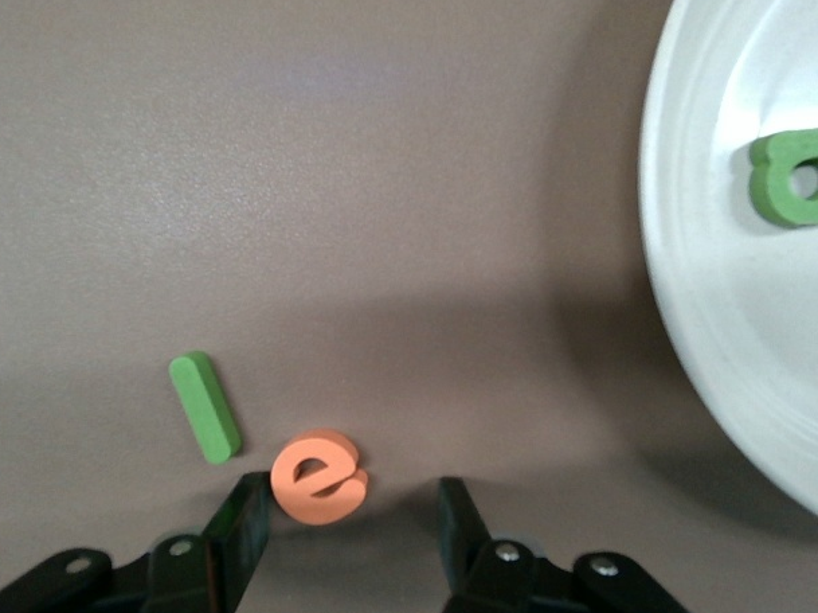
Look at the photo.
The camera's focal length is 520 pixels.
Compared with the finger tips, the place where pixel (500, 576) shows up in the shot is lower.
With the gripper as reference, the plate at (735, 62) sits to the right.
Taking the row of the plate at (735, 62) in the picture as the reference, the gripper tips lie below it.
